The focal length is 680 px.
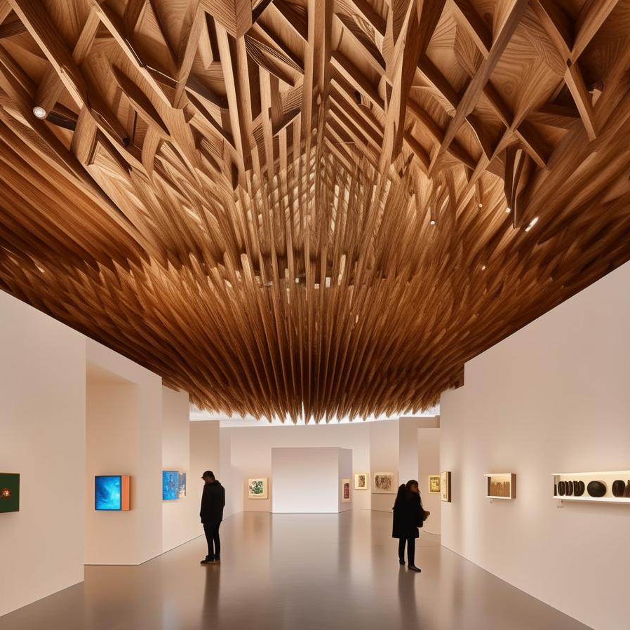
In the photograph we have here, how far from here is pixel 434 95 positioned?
5.03 metres

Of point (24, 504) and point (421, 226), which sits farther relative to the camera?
point (421, 226)

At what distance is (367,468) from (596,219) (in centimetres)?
1713

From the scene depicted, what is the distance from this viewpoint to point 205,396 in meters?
19.1

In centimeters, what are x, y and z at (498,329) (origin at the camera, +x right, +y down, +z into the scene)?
(351, 28, 1303)

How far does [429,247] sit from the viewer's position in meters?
8.65

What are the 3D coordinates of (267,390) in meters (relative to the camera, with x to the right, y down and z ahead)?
(-1.27, 2.03, 18.30)

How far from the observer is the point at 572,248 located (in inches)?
349

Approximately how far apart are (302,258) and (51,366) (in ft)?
11.8

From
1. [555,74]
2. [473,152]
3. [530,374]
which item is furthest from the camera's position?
[530,374]

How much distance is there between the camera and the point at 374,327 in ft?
41.6

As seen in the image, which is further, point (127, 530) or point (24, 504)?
point (127, 530)

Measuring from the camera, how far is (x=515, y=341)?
811 centimetres

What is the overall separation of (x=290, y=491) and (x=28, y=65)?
59.1 feet

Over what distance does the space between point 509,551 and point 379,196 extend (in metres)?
4.50

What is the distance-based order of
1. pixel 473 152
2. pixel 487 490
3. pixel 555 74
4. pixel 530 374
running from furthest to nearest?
pixel 487 490 → pixel 530 374 → pixel 473 152 → pixel 555 74

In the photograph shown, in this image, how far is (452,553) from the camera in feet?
35.7

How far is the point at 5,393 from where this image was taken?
6387mm

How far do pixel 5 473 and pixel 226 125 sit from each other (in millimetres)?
3753

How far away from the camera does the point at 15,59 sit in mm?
4885

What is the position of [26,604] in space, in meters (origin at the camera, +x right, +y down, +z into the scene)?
(-2.79, 2.79, 6.52)

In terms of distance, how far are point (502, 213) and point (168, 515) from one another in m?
7.78

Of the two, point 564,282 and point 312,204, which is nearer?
point 312,204
